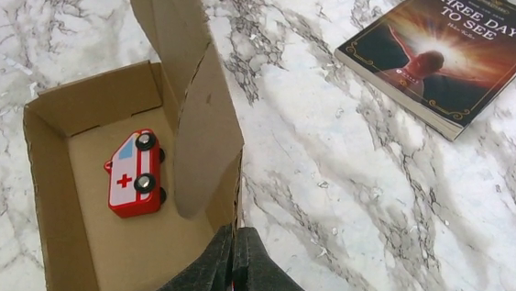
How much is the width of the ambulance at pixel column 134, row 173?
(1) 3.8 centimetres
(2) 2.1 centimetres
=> (1)
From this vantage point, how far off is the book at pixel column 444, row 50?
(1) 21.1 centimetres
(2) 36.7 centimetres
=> (2)
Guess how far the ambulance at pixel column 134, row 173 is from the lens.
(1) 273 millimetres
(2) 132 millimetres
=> (1)
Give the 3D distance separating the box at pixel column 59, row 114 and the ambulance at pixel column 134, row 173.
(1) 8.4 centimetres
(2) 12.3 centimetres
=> (1)
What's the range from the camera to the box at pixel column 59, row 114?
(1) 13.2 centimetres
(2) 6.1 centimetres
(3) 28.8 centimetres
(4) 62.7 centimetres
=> (3)
